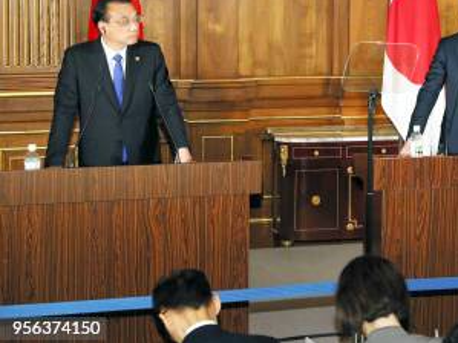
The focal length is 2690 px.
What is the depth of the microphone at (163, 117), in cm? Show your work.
Opposite edges: (160, 71), (159, 162)
Actual span across the line of sight: about 43.2 cm
Span in pixels = sqrt((160 - 159)^2 + (162 - 71)^2) = 91 px
Depth = focal length * actual span / span in pixels = 2690 * 43.2 / 91 = 1277.0 cm
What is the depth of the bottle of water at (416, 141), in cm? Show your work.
Opposite edges: (415, 125), (418, 157)
Actual span across the line of sight: about 14.7 cm
Span in pixels = sqrt((418 - 415)^2 + (157 - 125)^2) = 32 px
Depth = focal length * actual span / span in pixels = 2690 * 14.7 / 32 = 1235.7 cm
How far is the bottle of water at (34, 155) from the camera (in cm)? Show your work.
Opposite edges: (33, 143), (33, 170)
Actual span across the line of sight: about 11.7 cm
Span in pixels = 170 - 143 = 27 px
Depth = focal length * actual span / span in pixels = 2690 * 11.7 / 27 = 1165.7 cm
